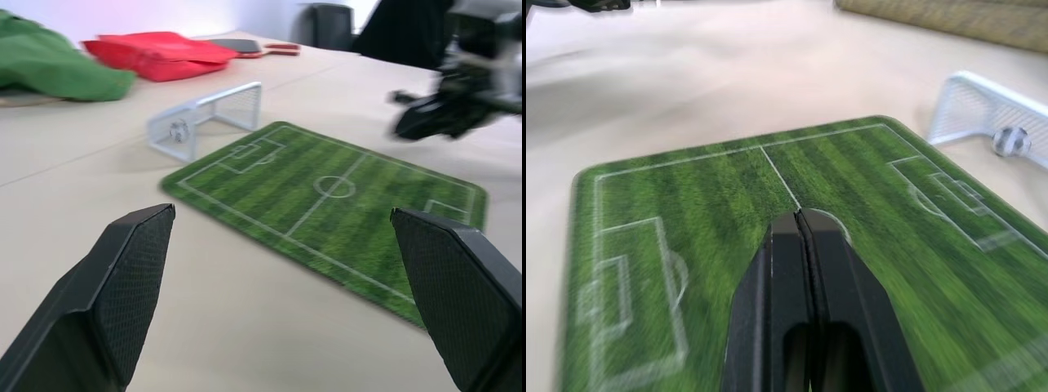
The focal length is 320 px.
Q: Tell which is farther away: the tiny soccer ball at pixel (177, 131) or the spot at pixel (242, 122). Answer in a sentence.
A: The spot at pixel (242, 122) sits farther back.
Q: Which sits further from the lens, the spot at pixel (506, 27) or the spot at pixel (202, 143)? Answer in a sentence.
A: The spot at pixel (202, 143) sits farther back.
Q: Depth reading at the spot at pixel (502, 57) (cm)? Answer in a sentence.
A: The depth is 25.7 centimetres.
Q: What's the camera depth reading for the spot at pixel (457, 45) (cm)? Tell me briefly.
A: Estimated at 27.8 centimetres.
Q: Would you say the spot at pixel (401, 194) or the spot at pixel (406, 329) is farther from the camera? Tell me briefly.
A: the spot at pixel (401, 194)
